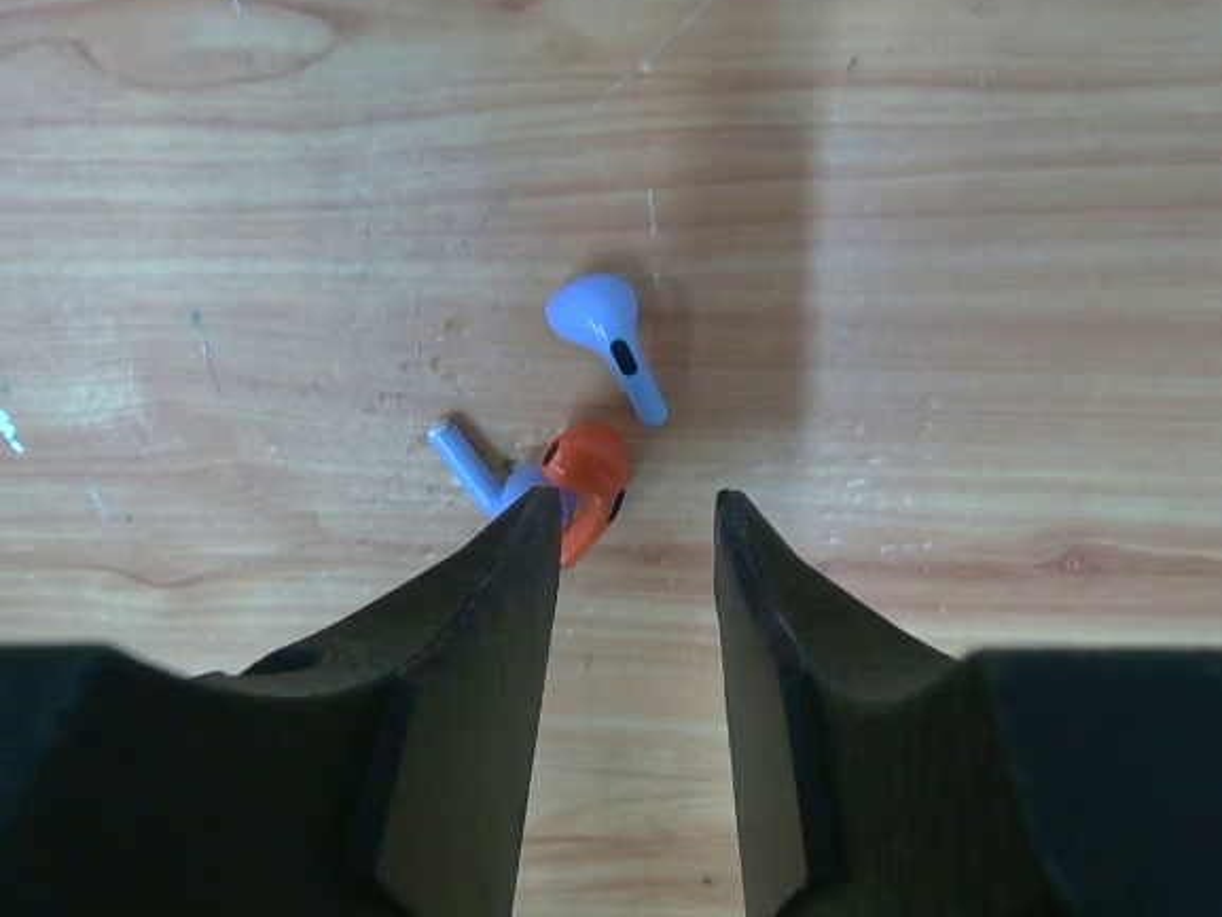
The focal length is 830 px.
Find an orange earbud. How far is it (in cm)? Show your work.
Location: (585, 460)
Edge pixels: (578, 425), (600, 536)
Span in pixels = sqrt((600 - 578)^2 + (536 - 425)^2) = 113 px
Physical span ≈ 2.2 cm
Depth = focal length * physical span / span in pixels = 830 * 2.2 / 113 = 16.2 cm
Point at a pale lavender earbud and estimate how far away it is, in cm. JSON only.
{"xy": [596, 312], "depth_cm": 14.7}
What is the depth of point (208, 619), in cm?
19.0
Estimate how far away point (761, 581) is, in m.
0.10
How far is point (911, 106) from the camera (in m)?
0.14
